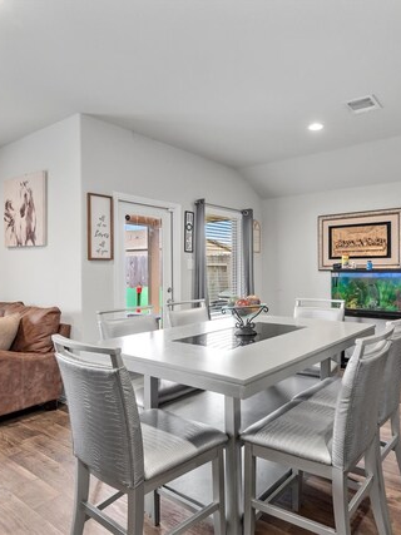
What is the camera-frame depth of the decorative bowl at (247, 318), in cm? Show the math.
Edges: (226, 310), (268, 310)
Physical span parallel to the image plane: about 26.7 cm
Apparent span = 268 - 226 = 42 px
Focal length: about 380 px
Depth = focal length * physical span / apparent span = 380 * 26.7 / 42 = 241.6 cm
